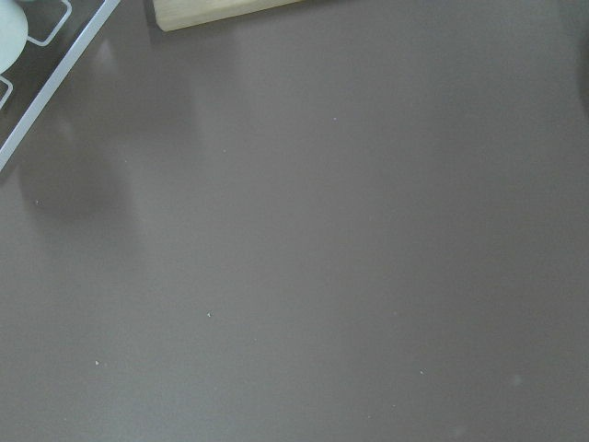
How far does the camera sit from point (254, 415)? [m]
0.371 metres
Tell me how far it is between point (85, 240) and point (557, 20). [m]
0.451 metres
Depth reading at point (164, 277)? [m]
0.379 metres
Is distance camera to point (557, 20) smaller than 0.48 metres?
yes
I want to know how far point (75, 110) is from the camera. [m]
0.386 metres
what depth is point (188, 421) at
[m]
0.375 metres
